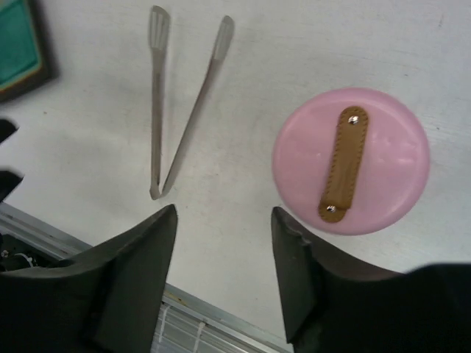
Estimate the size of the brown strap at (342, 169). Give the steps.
Actual size ~ 8.1 cm
Edges: (331, 222), (357, 106)
Apparent size = sqrt((357 - 331)**2 + (222 - 106)**2) = 119 px
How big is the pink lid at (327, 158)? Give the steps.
Actual size ~ 10.2 cm
Edges: (273, 154), (428, 167)
Apparent size = sqrt((428 - 273)**2 + (167 - 154)**2) = 156 px
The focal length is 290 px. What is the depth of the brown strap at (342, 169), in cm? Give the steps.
Distance from the camera = focal length * actual size / apparent size = 290 * 8.1 / 119 = 19.7 cm
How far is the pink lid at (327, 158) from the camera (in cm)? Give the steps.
Distance from the camera = focal length * actual size / apparent size = 290 * 10.2 / 156 = 19.0 cm
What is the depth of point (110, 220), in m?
0.498
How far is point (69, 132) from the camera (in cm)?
51.3
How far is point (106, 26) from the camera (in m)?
0.460
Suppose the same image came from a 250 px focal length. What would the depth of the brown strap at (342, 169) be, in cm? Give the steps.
Distance from the camera = focal length * actual size / apparent size = 250 * 8.1 / 119 = 17.0 cm
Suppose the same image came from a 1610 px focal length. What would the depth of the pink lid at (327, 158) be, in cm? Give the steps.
Distance from the camera = focal length * actual size / apparent size = 1610 * 10.2 / 156 = 105.3 cm
